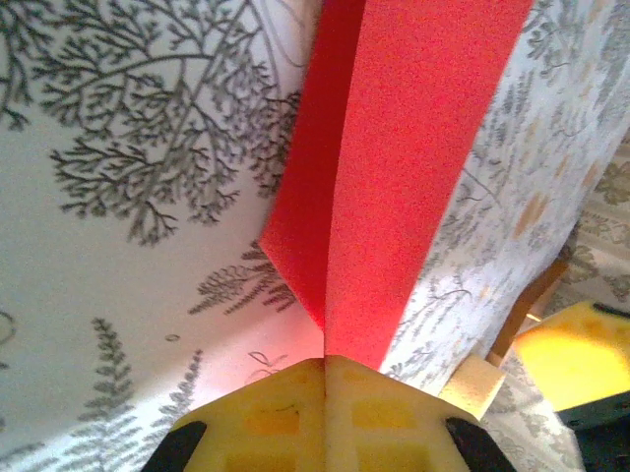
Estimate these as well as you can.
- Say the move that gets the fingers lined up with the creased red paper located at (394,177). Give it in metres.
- Right: 0.022 m / up: 0.036 m
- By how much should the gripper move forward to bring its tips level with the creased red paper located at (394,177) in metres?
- 0.047 m
